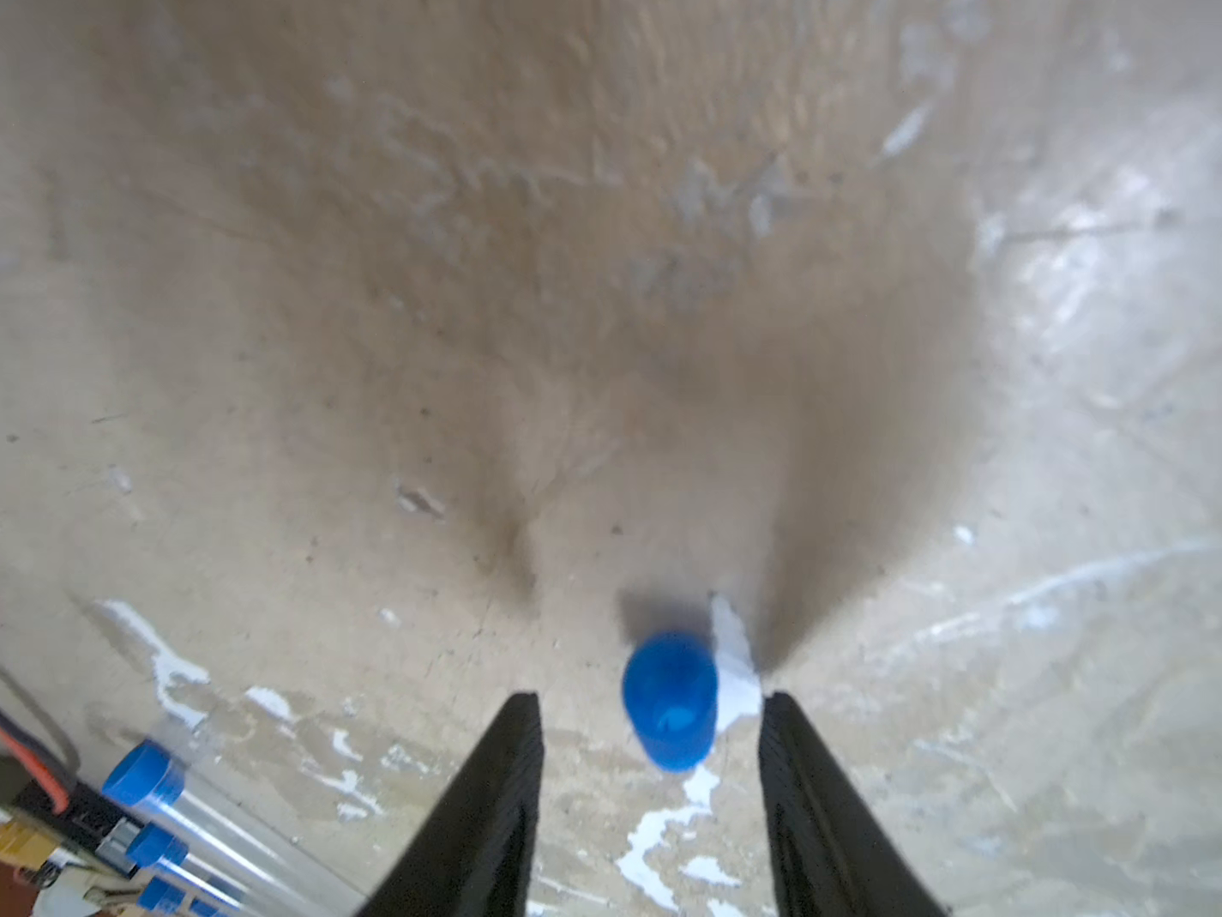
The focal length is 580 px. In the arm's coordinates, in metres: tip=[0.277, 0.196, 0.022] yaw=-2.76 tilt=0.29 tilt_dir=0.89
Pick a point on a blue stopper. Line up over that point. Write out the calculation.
Blue stopper: pixel (671, 678)
Where the gripper would land: (651, 728)
Offset right in the picture ≈ 0.002 m
Offset up in the picture ≈ 0.007 m
Picture right, in the arm's axes = (cos(yaw), sin(yaw)) = (cos(-2.76), sin(-2.76)) = (-0.928, -0.372)
Picture up, in the arm's axes = (-sin(yaw), cos(yaw)) = (0.372, -0.928)
Move = offset right × picture right + offset up × picture up = 0.002 × (-0.928, -0.372) + 0.007 × (0.372, -0.928) = (0.001, -0.007) m
New position = tip + move = (0.277, 0.196) + (0.001, -0.007) = (0.278, 0.189) m
Length of the move = √(0.001² + (-0.007)²) = 0.007 m
Lined up to begin with (within 0.02 m)? 0.007 < 0.02, so yes
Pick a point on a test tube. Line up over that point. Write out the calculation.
Test tube: pixel (247, 854)
Where the gripper would land: (651, 728)
Offset right in the picture ≈ -0.193 m
Offset up in the picture ≈ -0.213 m
Picture right, in the arm's axes = (cos(yaw), sin(yaw)) = (cos(-2.76), sin(-2.76)) = (-0.928, -0.372)
Picture up, in the arm's axes = (-sin(yaw), cos(yaw)) = (0.372, -0.928)
Move = offset right × picture right + offset up × picture up = -0.193 × (-0.928, -0.372) + (-0.213) × (0.372, -0.928) = (0.100, 0.269) m
New position = tip + move = (0.277, 0.196) + (0.100, 0.269) = (0.377, 0.465) m
Length of the move = √(0.100² + 0.269²) = 0.287 m
Lined up to begin with (within 0.02 m)? 0.287 ≥ 0.02, so no
